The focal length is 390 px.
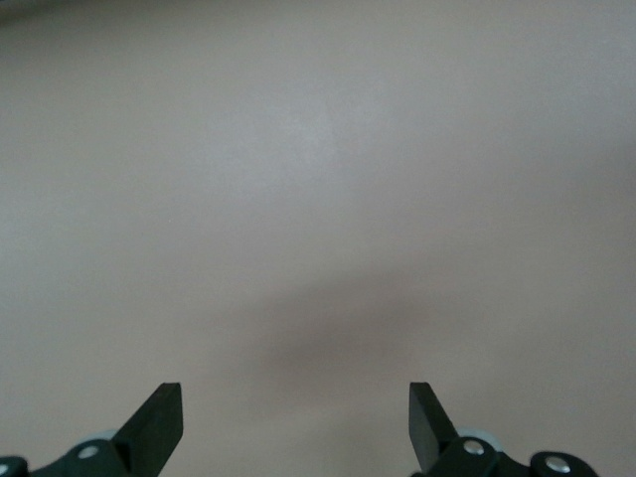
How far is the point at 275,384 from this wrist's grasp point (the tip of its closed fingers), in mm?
476

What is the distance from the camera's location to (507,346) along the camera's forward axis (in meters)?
0.60

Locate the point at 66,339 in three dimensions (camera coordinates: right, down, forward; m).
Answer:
(-0.400, 0.151, 0.598)

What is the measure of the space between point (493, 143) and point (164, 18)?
1.665ft

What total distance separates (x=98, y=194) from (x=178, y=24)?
0.27 m

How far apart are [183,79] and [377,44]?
28.3 centimetres

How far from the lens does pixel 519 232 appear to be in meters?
0.58

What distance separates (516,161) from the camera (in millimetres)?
568

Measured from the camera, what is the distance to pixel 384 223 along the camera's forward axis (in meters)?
0.58

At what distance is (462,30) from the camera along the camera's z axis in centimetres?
54.6

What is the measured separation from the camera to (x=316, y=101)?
557 mm

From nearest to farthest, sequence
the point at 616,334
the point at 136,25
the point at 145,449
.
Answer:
the point at 145,449 < the point at 136,25 < the point at 616,334

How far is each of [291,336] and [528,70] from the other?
52.7cm

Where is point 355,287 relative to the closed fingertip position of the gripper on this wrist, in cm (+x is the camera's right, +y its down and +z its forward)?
(6.2, 0.6, 42.6)

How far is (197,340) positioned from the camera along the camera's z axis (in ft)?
1.96

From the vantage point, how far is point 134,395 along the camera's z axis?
0.61 meters

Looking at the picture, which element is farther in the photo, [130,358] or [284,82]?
[130,358]

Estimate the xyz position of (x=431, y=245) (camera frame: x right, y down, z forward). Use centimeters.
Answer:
(16.7, 0.5, 58.3)

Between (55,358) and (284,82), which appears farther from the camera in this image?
(55,358)

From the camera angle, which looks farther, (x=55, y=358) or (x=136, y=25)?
(x=55, y=358)

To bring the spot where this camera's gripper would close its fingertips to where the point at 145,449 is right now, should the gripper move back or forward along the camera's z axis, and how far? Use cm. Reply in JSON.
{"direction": "back", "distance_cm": 4.3}

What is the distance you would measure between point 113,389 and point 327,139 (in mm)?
514

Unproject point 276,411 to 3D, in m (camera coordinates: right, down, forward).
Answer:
(-0.071, 0.270, 0.613)

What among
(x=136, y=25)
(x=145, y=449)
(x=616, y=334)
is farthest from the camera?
(x=616, y=334)

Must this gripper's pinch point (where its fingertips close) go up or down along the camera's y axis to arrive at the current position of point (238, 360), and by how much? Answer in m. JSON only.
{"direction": "down", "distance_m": 0.122}

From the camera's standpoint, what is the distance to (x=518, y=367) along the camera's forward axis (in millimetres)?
605

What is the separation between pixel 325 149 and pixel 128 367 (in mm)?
457
